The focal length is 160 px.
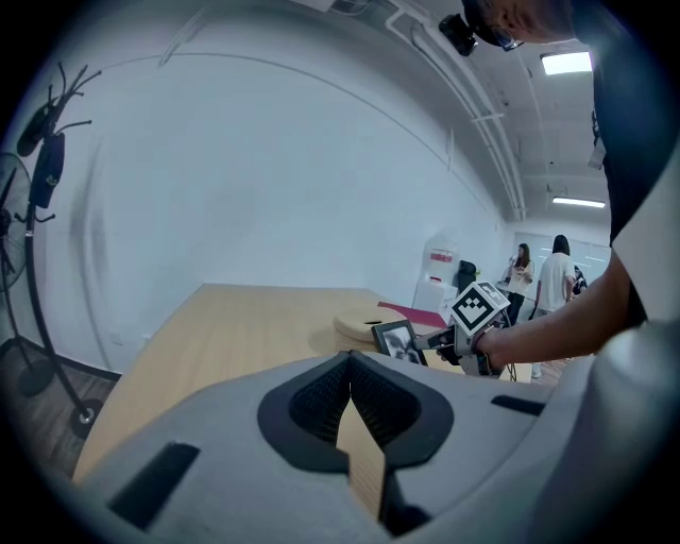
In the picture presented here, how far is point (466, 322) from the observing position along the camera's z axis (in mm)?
215

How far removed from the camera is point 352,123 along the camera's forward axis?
83.6cm

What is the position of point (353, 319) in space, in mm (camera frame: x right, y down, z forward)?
(22, 120, 398)

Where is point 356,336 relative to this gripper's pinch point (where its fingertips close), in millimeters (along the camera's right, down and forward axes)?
(17, 87, 225)

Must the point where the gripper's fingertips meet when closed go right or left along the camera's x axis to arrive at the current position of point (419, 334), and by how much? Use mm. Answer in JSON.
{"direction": "right", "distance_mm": 255}

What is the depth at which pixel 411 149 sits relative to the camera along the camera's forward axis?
3.638 ft

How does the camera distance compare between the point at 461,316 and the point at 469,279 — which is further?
the point at 469,279

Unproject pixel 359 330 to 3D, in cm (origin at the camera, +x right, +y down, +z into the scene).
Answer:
(3.2, 12.9, 33.8)

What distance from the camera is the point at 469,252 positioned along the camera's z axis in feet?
6.238

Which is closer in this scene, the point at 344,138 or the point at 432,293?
the point at 344,138

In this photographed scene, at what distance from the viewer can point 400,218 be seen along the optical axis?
3.830 ft

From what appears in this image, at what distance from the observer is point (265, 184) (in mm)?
707

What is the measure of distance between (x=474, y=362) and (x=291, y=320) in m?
0.495

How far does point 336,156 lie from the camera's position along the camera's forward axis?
2.775 ft

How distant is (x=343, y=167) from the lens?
0.883 meters

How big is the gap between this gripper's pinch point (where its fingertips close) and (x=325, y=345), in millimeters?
328

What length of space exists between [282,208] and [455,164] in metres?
2.028

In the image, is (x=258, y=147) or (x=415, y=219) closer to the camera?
(x=258, y=147)

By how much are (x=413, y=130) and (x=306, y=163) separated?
3.642ft

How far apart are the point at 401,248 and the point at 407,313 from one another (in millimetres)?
748

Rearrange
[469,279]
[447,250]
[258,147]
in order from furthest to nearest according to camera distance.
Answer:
[469,279]
[447,250]
[258,147]

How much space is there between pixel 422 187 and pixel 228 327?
160.2 centimetres

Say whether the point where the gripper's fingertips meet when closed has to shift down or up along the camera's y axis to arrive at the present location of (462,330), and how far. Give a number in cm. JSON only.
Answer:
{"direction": "down", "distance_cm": 4.4}

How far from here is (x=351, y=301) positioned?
0.795 meters

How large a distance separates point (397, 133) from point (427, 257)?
43.32 inches

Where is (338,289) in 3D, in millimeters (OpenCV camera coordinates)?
(-40, 107, 981)

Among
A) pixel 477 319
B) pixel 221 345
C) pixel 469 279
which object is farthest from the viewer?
pixel 469 279
